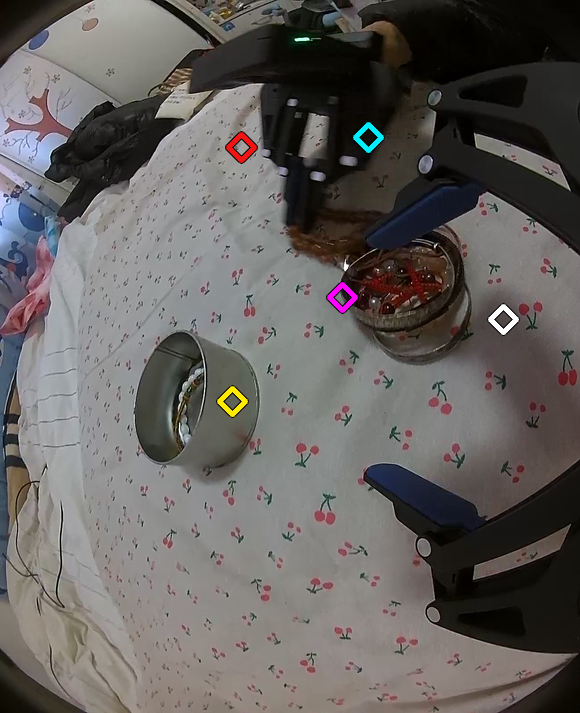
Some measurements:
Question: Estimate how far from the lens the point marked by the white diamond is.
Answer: 0.115 metres

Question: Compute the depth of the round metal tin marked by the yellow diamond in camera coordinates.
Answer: 0.173 metres

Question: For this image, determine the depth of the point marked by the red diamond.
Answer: 0.328 metres

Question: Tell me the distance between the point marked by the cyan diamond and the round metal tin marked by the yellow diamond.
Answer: 0.193 metres

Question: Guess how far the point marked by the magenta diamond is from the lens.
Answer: 0.168 metres

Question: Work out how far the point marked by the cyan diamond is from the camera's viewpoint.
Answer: 0.124 metres

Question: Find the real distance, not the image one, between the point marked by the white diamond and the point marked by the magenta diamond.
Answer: 0.100 metres

